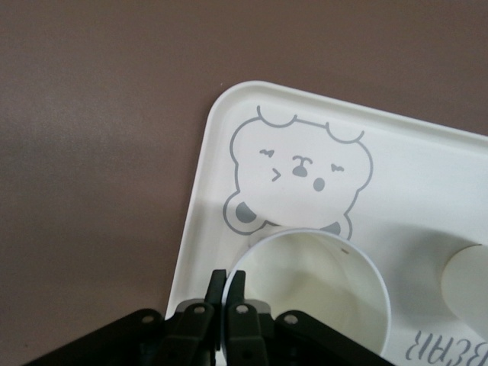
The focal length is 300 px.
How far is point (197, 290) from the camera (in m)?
0.21
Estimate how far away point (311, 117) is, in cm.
20.7
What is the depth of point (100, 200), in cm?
20.5
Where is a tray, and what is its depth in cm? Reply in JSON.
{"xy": [395, 183], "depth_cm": 21.3}
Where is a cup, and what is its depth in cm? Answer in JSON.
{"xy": [309, 271], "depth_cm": 20.4}
